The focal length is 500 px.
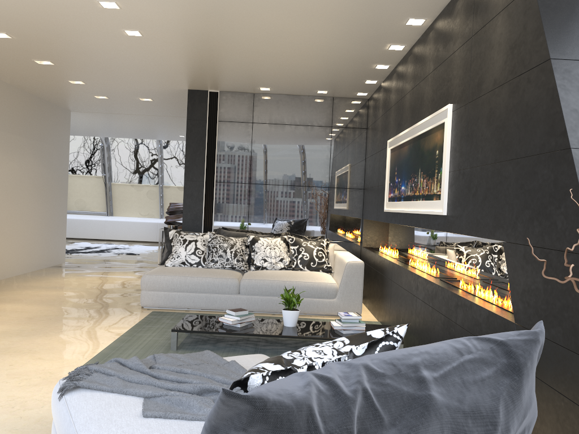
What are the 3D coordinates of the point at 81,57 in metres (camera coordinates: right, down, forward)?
(-2.41, -1.85, 5.81)

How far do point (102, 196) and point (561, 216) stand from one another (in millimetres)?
14620

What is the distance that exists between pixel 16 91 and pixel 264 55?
447cm

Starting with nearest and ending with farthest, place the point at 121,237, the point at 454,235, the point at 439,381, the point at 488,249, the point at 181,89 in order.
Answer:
the point at 439,381 → the point at 488,249 → the point at 454,235 → the point at 181,89 → the point at 121,237

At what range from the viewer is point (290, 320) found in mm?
4576

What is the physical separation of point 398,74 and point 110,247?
965cm

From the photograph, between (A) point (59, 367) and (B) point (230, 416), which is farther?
(A) point (59, 367)

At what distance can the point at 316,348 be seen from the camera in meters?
1.46

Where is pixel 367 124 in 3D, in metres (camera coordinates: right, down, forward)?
(1.13, -1.34, 7.22)

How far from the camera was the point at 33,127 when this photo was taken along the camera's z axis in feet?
26.9

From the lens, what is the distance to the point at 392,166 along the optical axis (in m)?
5.44

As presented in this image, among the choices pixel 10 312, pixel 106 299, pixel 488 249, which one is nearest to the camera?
pixel 488 249

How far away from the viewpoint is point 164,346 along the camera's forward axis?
4.39 metres

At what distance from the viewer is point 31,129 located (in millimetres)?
8131

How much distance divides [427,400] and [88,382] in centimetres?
166

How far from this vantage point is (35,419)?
2.89 metres

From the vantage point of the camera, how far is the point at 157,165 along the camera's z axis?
48.8ft

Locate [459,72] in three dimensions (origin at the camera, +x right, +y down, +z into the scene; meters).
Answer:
(1.19, -1.01, 3.50)

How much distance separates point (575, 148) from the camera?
2108 millimetres

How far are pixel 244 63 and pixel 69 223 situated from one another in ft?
36.0

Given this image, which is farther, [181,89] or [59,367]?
[181,89]

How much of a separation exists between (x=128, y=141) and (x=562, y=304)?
45.9 ft
